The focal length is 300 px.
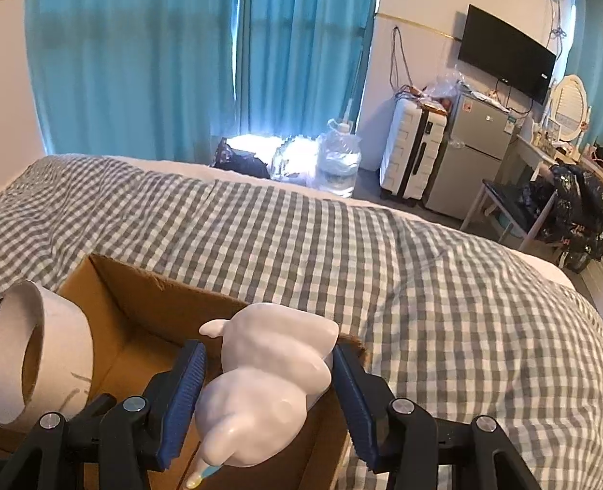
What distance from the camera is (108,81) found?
832mm

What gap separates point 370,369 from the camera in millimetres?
247

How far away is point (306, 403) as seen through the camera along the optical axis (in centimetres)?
9.2

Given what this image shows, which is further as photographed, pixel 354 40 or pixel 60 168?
pixel 354 40

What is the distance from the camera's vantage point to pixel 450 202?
5.644 ft

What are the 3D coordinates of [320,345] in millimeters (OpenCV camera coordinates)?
(7, 36, 102)

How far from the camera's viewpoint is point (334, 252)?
0.349 meters

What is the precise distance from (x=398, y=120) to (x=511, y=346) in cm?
161.3

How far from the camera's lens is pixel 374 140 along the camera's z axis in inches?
79.05

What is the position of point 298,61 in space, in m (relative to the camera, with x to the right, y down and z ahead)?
(0.012, -1.294, 1.807)

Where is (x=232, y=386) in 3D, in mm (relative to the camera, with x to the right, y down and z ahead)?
(-21, 44, 83)

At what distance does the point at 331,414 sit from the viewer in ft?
0.612

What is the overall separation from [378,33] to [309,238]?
189.6 cm

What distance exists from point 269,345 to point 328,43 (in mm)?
2153

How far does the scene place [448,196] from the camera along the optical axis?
170.4cm

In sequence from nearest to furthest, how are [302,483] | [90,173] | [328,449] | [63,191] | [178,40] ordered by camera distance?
[328,449] → [302,483] → [63,191] → [90,173] → [178,40]

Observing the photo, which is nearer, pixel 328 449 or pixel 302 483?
pixel 328 449

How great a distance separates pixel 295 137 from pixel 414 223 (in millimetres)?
1631

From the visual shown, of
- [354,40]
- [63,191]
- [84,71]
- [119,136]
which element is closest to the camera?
[63,191]

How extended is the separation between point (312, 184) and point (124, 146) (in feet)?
3.345

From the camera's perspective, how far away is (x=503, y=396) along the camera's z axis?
196mm

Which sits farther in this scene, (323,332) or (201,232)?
(201,232)

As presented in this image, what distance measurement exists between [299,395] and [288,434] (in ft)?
0.045
